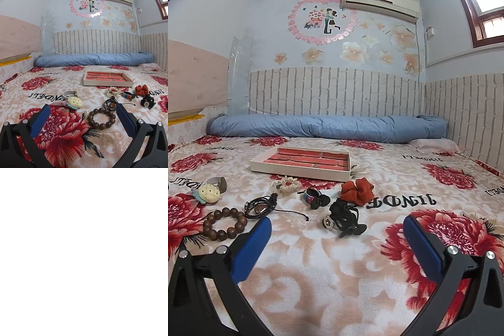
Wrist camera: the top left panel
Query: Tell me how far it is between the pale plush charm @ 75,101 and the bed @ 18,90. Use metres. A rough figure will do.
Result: 0.47 metres
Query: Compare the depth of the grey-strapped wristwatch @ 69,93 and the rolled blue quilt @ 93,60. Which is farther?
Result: the rolled blue quilt
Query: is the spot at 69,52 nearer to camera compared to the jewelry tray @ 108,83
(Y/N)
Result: N
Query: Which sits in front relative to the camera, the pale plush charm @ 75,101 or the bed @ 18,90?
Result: the pale plush charm
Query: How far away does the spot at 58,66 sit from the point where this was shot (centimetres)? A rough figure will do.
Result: 108 centimetres
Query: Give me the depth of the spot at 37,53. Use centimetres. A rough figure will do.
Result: 116 centimetres
